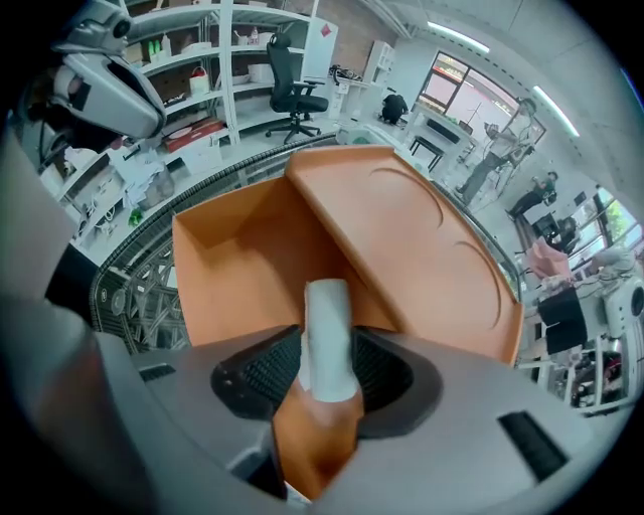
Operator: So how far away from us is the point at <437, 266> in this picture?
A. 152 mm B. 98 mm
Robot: B. 98 mm
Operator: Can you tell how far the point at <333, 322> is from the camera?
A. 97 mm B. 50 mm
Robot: A. 97 mm
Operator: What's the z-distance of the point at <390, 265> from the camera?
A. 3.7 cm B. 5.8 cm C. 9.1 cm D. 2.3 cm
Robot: C. 9.1 cm
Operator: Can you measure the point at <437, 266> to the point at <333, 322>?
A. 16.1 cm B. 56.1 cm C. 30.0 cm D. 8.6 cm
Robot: D. 8.6 cm
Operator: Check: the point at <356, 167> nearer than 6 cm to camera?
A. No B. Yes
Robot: A. No
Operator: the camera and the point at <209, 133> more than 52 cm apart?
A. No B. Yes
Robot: B. Yes
